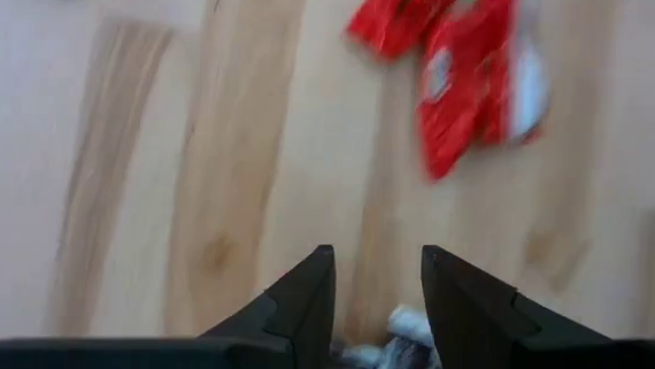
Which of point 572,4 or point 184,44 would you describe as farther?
point 572,4

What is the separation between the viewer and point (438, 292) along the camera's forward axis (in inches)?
3.49

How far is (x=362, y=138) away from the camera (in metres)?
0.178

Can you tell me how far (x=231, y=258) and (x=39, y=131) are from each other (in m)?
0.096

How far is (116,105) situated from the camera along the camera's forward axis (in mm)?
166

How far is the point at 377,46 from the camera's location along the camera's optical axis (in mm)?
169

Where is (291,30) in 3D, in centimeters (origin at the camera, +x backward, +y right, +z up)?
(-17.4, -1.6, 7.1)

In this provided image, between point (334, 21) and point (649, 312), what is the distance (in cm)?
23.3

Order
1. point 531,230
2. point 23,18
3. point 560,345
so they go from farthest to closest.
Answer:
point 531,230 → point 23,18 → point 560,345

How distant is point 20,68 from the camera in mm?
162

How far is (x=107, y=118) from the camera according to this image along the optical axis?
16.6cm

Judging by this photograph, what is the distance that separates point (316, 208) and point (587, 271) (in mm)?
151

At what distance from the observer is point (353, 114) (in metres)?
0.177

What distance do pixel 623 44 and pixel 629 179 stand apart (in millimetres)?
73

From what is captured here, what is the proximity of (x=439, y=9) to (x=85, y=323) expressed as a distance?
0.209 meters

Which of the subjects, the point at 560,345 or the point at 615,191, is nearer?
the point at 560,345

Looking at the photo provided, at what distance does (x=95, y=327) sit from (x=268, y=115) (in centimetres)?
12.1

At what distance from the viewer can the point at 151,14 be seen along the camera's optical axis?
167 mm

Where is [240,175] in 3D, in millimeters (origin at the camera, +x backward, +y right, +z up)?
(-172, -39, 4)

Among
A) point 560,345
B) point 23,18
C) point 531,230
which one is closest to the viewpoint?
point 560,345

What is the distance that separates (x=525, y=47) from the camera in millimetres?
162

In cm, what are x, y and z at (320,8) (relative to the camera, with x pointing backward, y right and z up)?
(-17.5, -0.3, 8.2)

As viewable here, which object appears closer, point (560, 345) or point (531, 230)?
point (560, 345)
